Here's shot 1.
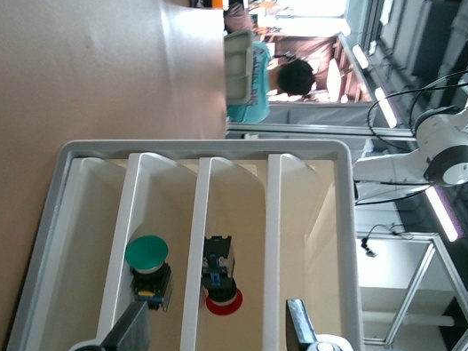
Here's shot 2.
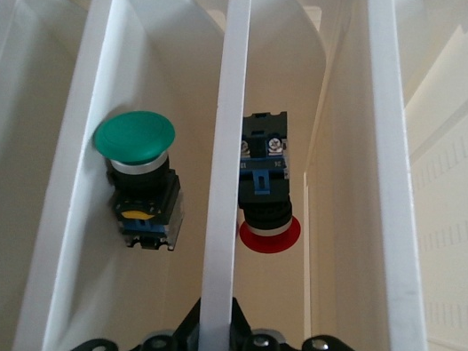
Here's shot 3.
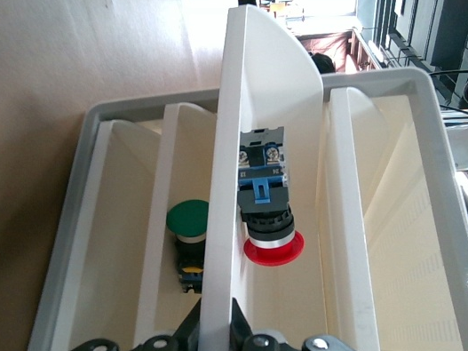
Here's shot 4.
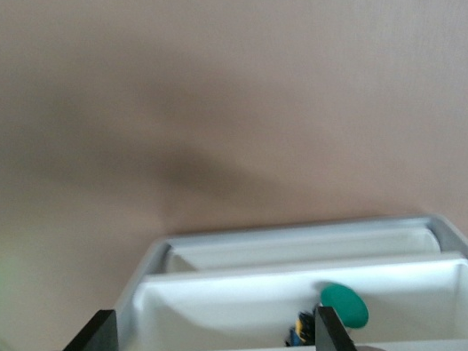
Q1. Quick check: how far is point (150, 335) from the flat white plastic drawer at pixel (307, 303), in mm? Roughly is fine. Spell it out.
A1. one hundred thirty-one millimetres

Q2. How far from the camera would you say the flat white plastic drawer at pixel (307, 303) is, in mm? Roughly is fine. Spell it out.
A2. two hundred sixty-nine millimetres

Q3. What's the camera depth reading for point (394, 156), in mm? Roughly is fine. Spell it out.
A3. three hundred five millimetres

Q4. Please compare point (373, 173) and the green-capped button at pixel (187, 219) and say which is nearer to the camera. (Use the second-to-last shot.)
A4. the green-capped button at pixel (187, 219)

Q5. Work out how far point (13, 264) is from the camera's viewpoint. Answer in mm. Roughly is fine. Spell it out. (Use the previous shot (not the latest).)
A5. two hundred twenty-three millimetres

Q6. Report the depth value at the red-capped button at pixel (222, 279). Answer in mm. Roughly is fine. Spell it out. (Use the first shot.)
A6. three hundred fourteen millimetres

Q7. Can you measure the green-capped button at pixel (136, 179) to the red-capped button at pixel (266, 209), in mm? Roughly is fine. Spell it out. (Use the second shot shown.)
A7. sixty-nine millimetres

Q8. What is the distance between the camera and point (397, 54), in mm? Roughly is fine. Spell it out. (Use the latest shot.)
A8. two hundred seventy-four millimetres

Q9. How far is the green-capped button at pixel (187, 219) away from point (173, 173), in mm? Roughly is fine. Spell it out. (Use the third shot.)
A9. thirty-eight millimetres

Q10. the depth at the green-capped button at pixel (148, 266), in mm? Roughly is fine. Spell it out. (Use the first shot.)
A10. three hundred five millimetres

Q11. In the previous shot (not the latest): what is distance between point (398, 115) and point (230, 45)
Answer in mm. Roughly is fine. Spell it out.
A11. one hundred fifty-seven millimetres

